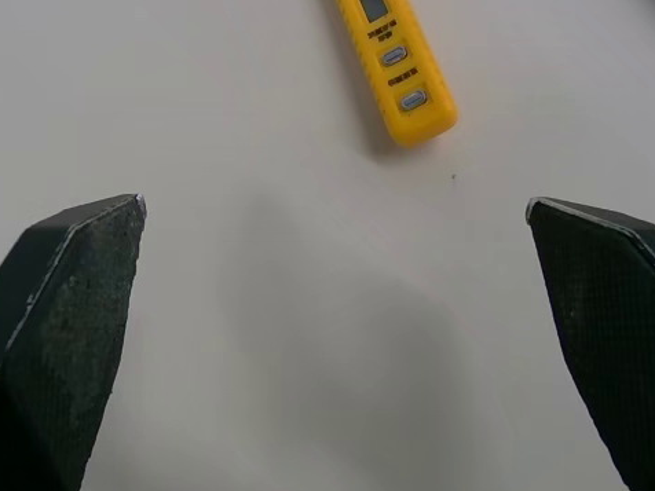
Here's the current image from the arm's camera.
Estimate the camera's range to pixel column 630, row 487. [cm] ~7.1 cm
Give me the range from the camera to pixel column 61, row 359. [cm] ~6.4 cm
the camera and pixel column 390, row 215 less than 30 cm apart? Yes
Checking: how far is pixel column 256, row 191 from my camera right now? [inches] ~5.7 in
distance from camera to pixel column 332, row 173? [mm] ~141 mm
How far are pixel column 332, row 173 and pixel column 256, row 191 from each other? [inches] ~0.8 in
